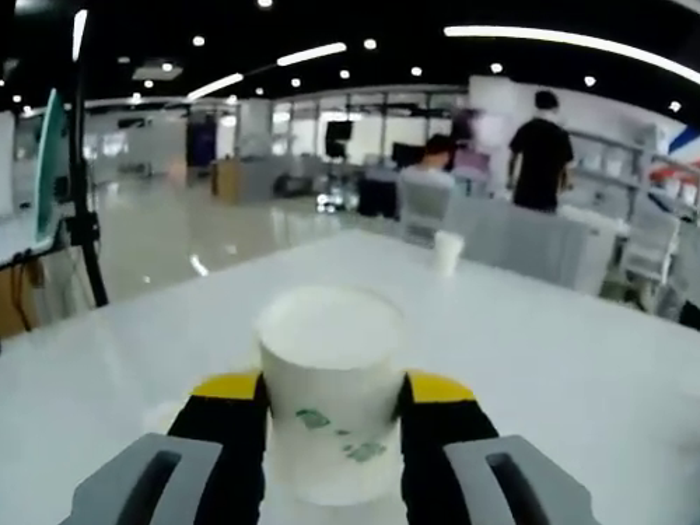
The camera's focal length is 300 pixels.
Looking at the spot at (469, 31) and the spot at (240, 214), the camera sits closer to the spot at (469, 31).
Looking at the spot at (128, 101) and the spot at (367, 44), the camera sits closer to the spot at (367, 44).
Looking at the spot at (287, 196) and the spot at (133, 280), the camera sits closer to the spot at (133, 280).
A string stretched from the spot at (240, 214) to the spot at (469, 31) would measure 4.06 m.
From where the picture was taken, the spot at (563, 170) is about 1.58 m away.
The actual distance between the spot at (287, 196) and the spot at (563, 170) is close to 4.81 m.
The segment joining the spot at (128, 101) and the spot at (367, 44) has a length of 4.74 m.
